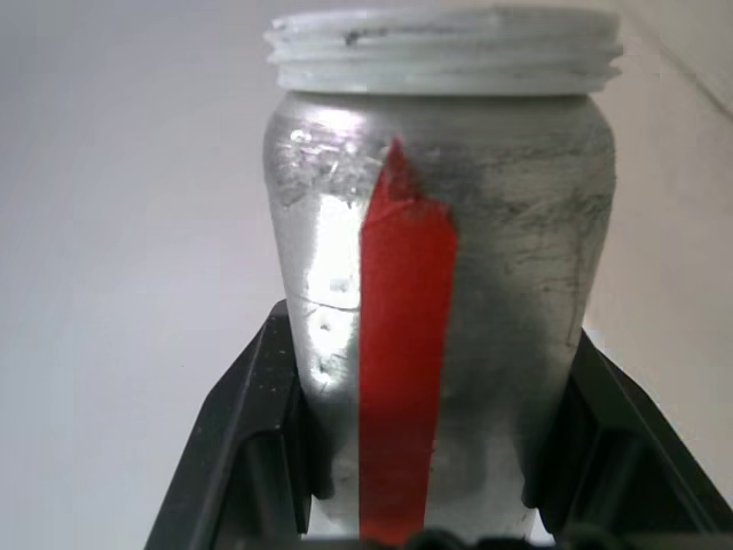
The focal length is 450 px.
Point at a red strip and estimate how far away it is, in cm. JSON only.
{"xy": [408, 235], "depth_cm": 5.5}
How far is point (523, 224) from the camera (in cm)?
5.4
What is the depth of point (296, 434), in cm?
6.2
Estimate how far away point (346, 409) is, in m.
0.061
